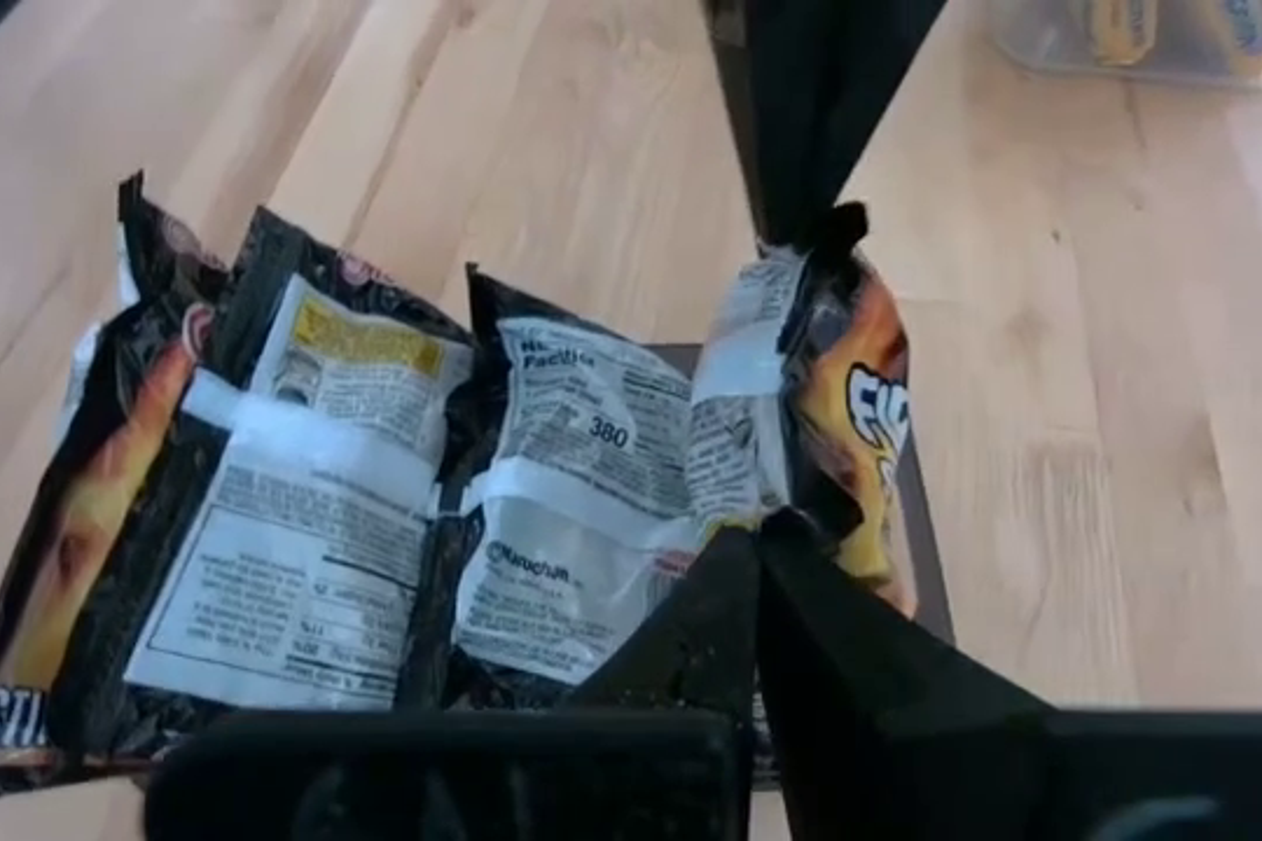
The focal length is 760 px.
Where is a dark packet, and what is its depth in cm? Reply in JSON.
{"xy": [255, 599], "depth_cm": 16.1}
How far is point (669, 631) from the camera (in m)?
0.07
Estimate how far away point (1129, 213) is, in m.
0.36
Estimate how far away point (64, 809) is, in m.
0.23
